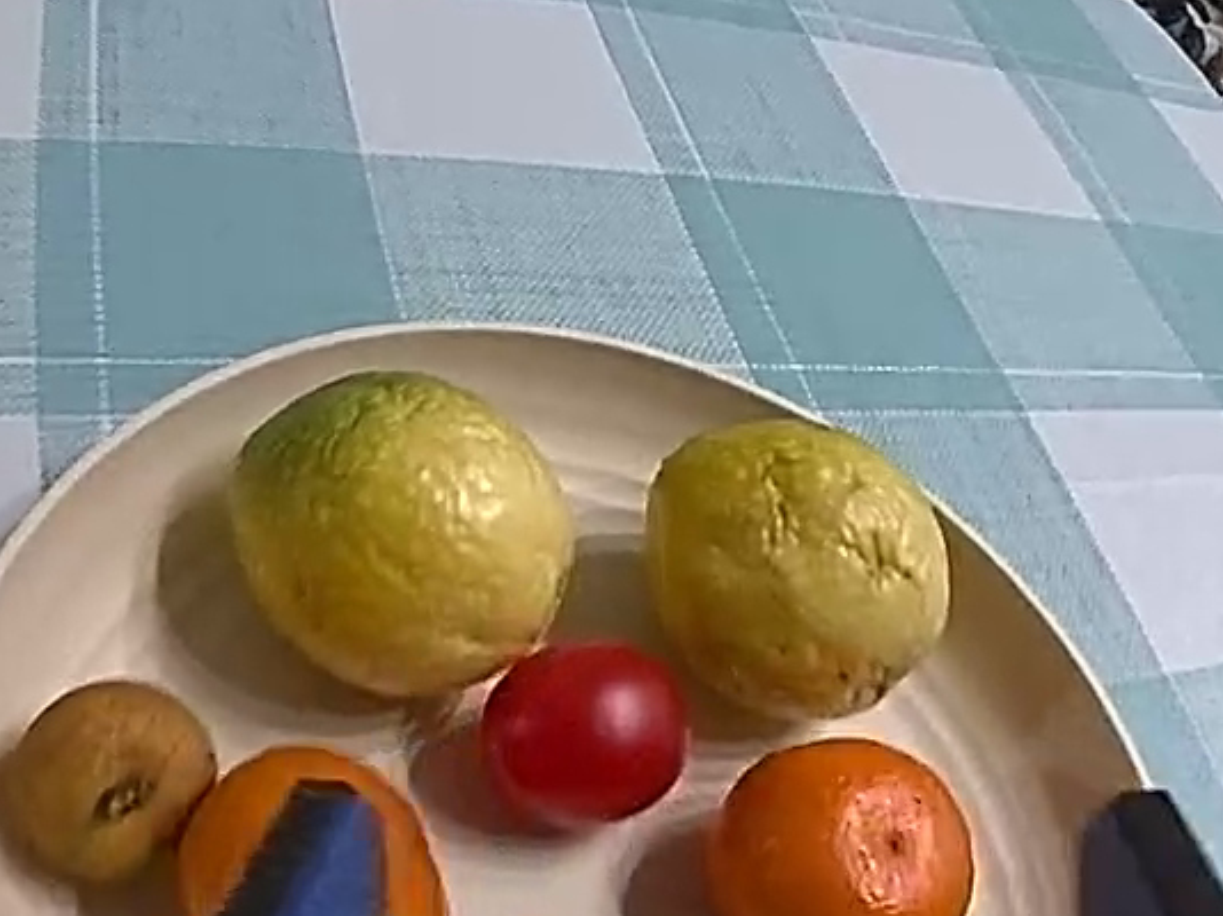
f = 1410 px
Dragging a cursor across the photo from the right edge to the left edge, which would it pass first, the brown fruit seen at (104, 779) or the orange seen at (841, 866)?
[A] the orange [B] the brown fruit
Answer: A
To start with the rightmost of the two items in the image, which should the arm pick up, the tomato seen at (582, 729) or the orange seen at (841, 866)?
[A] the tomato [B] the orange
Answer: B
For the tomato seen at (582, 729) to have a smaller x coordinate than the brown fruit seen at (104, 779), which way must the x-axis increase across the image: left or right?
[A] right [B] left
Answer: B
